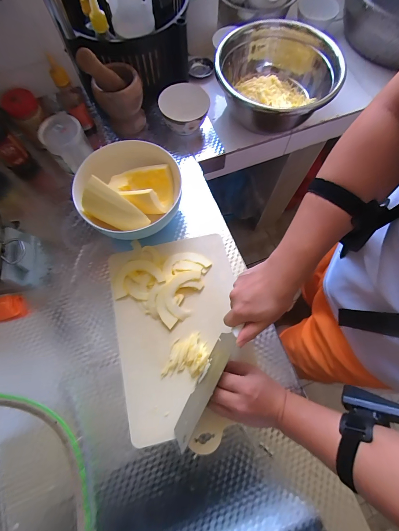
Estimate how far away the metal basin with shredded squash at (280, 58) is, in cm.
56.4
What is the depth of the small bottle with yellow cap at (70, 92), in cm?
55.2
